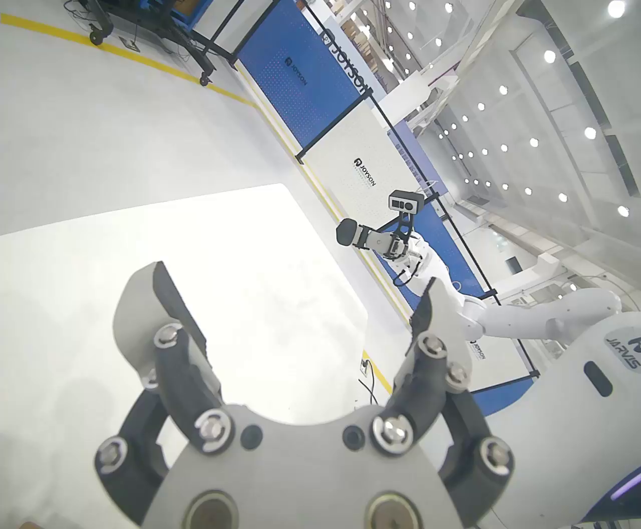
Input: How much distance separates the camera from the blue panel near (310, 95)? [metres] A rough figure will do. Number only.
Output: 2.89
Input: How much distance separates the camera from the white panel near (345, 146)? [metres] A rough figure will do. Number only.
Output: 3.00
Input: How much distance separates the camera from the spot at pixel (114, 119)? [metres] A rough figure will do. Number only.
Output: 1.17
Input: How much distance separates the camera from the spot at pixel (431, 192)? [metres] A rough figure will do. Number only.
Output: 2.88
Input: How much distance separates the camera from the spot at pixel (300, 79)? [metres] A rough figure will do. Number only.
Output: 2.86
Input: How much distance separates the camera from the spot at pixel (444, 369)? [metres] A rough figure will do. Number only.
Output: 0.08
